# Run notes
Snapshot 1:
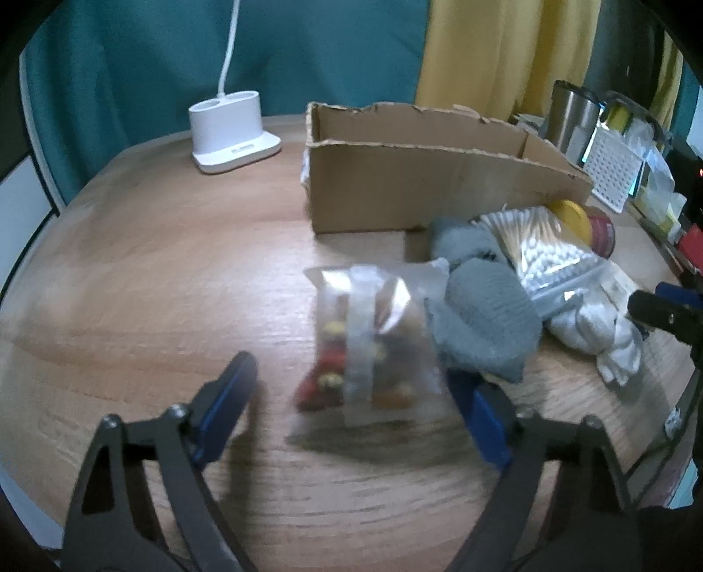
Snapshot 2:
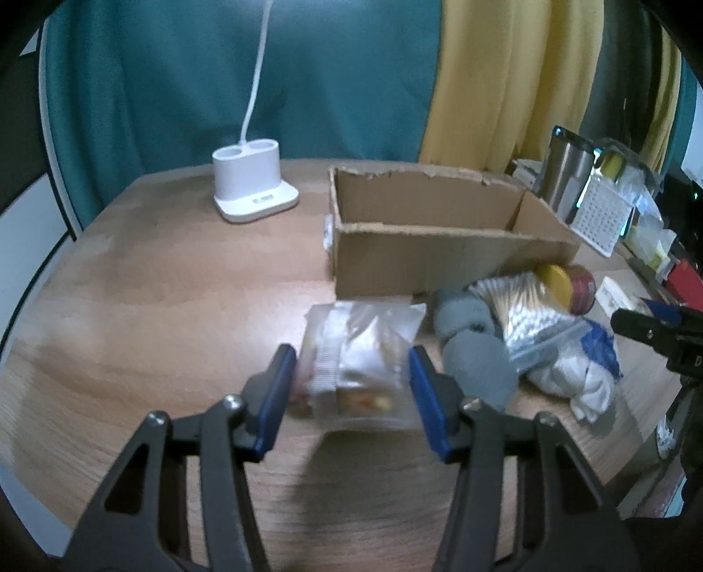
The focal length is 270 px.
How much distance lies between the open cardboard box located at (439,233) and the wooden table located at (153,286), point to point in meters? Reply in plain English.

Looks like 0.261 metres.

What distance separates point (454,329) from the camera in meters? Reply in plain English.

Around 0.167 metres.

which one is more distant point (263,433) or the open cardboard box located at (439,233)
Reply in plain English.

Probably the open cardboard box located at (439,233).

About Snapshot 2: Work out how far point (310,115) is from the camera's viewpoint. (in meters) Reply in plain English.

Estimated at 0.411 metres.

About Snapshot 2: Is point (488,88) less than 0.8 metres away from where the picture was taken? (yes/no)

Yes

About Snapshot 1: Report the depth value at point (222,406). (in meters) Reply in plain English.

It's roughly 0.076 metres from the lens.

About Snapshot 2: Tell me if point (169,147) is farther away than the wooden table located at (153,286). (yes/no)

Yes

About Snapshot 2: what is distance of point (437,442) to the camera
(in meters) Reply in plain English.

It's roughly 0.069 metres from the lens.

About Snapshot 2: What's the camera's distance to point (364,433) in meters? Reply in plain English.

Maybe 0.145 metres.

